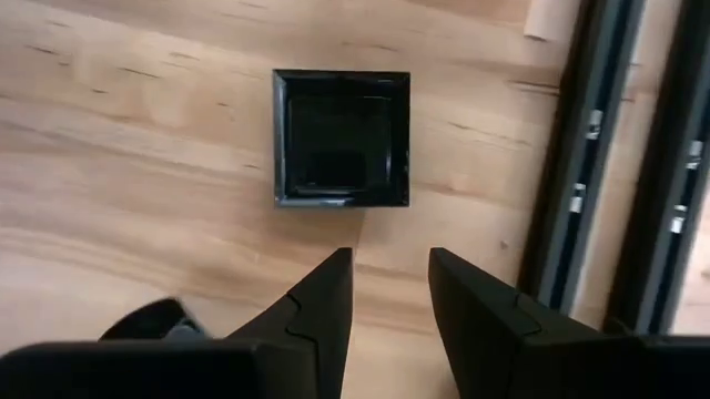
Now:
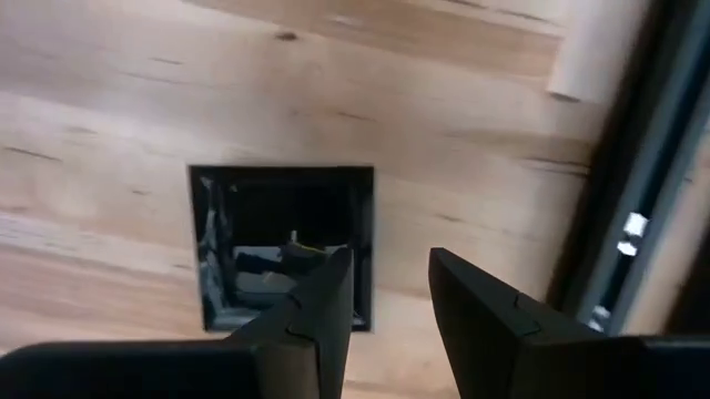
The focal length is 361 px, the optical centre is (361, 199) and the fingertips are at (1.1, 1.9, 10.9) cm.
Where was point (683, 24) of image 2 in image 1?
out of view
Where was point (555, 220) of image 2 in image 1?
[538, 128]
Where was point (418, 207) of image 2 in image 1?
[438, 117]
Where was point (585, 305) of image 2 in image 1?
[565, 195]
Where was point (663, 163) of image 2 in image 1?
[606, 88]
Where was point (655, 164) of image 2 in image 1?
[600, 88]
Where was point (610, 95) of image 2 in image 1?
[568, 37]
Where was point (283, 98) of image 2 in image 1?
[333, 31]
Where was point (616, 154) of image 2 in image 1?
[577, 76]
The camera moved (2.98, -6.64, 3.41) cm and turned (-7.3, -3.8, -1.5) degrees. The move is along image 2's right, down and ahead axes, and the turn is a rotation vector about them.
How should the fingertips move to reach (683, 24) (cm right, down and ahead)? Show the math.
Same point in image 1: out of view, so can't triangulate
Estimated depth ≈ 11.8 cm
Right of the camera = (x - centre x) · depth / focal length = (683 - 361) · 11.8 / 361 = 10.5 cm
Down from the camera = (y - centre y) · depth / focal length = (24 - 199) · 11.8 / 361 = -5.7 cm
From the fingertips = (right, down, depth) - fingertips = (10.5, -5.7, 11.8) - (1.1, 1.9, 10.9) = (9.4, -7.6, 0.9) cm
Is that point where the fingertips would close? no
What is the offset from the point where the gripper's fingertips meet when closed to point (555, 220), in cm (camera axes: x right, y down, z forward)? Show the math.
Same point in image 1: (538, 128)
Lens distortion: small
Corrected for the turn = (538, 128) rotated by (7.3, 3.8, 1.5) degrees = (578, 81)
Disparity in y = 81 - 220 = -139 px
Pixels from centre = 81 - 199 = -118 px
Depth = (focal length · move down - pixels from centre · move ahead) / disparity = (361 · (-6.64) - (-118) · 3.41) / (-139) = (-2397.04 - (-402.38)) / (-139) = -1994.66 / (-139) = 14.4 cm
Right of the camera = (x - centre x) · depth / focal length = (555 - 361) · 14.4 / 361 = 7.7 cm
Down from the camera = (y - centre y) · depth / focal length = (220 - 199) · 14.4 / 361 = 0.8 cm
From the fingertips = (right, down, depth) - fingertips = (7.7, 0.8, 14.4) - (1.1, 1.9, 10.9) = (6.6, -1.1, 3.5) cm
Is that point where the fingertips would close? no
